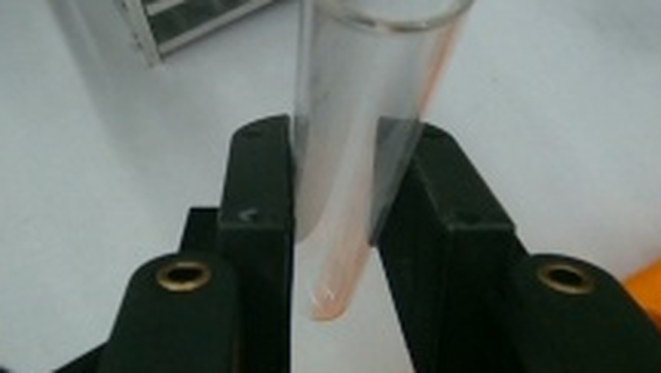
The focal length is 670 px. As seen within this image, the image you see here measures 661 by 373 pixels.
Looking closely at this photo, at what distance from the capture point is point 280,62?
0.328m

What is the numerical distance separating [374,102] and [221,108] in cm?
25.4

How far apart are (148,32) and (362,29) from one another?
0.863ft

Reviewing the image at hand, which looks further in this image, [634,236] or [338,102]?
[634,236]

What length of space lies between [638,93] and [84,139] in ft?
0.865

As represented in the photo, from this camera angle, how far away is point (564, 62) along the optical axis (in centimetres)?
33.2

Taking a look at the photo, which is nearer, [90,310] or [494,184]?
[90,310]

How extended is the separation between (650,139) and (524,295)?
0.909 feet

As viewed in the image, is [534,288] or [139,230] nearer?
[534,288]

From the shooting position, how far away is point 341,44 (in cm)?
6.4

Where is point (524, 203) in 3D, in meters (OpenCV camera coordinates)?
(0.083, 0.007, 0.298)

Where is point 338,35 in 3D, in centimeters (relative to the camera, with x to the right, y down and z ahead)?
(0.1, -1.5, 6.3)

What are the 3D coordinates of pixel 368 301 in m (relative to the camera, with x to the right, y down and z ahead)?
(0.015, 0.046, 0.278)

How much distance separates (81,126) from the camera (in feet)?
1.014

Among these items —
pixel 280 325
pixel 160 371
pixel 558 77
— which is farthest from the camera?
pixel 558 77

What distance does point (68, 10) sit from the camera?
339mm

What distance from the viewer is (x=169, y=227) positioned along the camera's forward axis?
0.947 ft

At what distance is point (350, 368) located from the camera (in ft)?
0.875

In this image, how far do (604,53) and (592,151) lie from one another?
0.188 ft

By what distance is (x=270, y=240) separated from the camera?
7.3cm

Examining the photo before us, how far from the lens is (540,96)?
0.323m

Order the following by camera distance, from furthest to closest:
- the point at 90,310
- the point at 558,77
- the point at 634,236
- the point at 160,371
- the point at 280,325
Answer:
the point at 558,77 → the point at 634,236 → the point at 90,310 → the point at 280,325 → the point at 160,371

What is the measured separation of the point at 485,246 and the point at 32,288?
24.8cm
